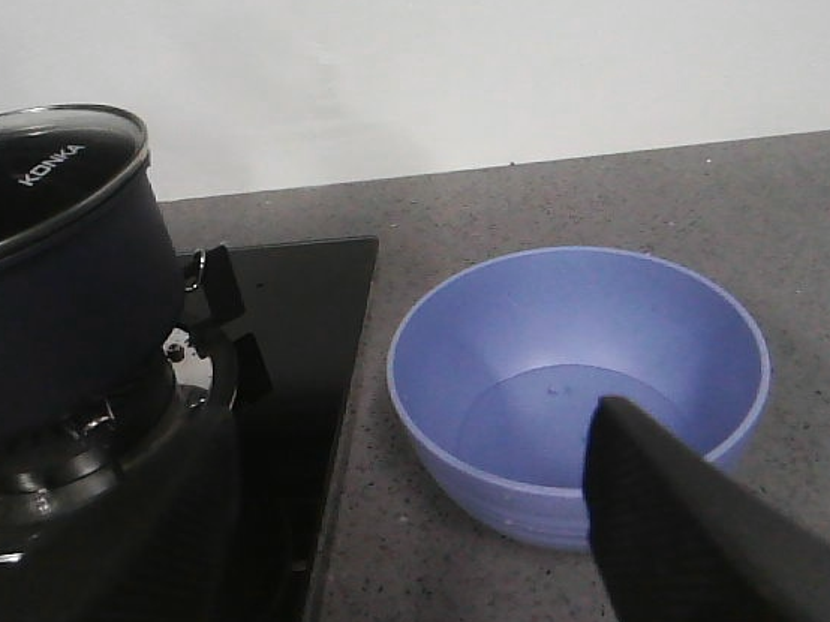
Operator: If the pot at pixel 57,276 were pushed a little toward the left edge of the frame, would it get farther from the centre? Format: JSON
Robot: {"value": "yes"}
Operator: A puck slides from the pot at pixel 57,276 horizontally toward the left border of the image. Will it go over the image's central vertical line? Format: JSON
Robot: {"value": "no"}
